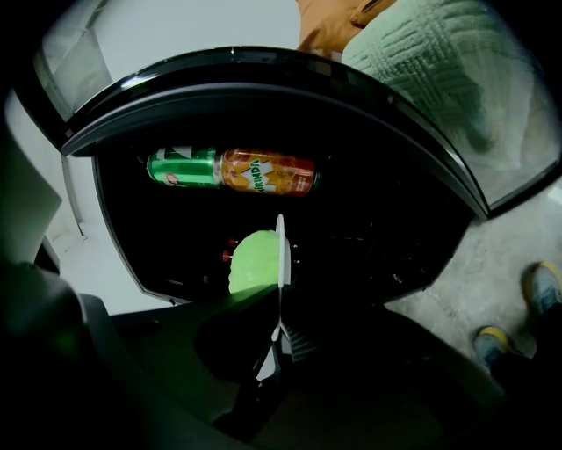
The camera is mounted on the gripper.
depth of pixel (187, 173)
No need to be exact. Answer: 9cm
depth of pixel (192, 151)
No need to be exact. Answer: 9cm
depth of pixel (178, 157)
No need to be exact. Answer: 9cm
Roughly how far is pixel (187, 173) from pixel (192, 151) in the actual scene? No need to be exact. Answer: 2cm
